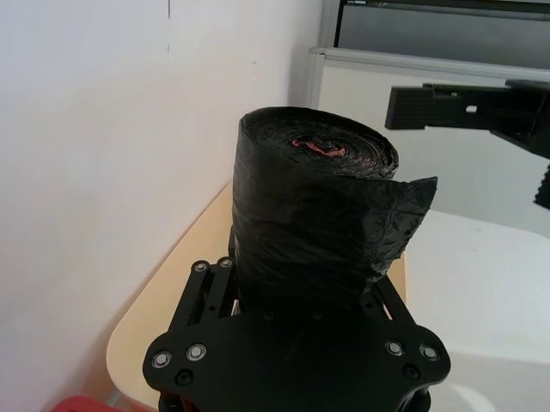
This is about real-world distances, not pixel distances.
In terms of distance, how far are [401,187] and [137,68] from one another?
236 millimetres

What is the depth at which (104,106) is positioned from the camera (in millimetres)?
231

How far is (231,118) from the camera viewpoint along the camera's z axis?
45.9 cm

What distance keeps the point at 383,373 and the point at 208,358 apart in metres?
0.049

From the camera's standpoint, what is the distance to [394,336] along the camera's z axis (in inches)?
4.10

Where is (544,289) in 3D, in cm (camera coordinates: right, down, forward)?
(43.7, 13.4, 54.2)

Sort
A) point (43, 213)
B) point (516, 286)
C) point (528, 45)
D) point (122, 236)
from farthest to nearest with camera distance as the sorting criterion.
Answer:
point (528, 45) → point (516, 286) → point (122, 236) → point (43, 213)

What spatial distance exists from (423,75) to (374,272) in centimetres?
64.6

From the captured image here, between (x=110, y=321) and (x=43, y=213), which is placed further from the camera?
(x=110, y=321)

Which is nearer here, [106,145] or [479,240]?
[106,145]

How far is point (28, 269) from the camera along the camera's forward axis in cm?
20.2

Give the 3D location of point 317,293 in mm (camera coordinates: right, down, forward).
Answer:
(14, 28, 110)

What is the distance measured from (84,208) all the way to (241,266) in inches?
6.64

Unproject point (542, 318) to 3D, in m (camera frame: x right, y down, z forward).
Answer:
(0.386, 0.161, 0.482)

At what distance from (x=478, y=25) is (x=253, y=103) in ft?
2.137

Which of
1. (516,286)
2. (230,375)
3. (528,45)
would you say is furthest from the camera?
(528,45)

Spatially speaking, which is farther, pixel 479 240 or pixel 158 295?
pixel 479 240

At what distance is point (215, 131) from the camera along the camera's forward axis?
0.416 meters

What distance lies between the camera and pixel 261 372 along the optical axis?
0.092 metres

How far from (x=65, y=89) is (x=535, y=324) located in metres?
0.610

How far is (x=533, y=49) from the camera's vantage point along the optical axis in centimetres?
78.8

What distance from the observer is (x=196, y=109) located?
0.356m

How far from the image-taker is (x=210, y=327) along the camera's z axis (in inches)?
4.19
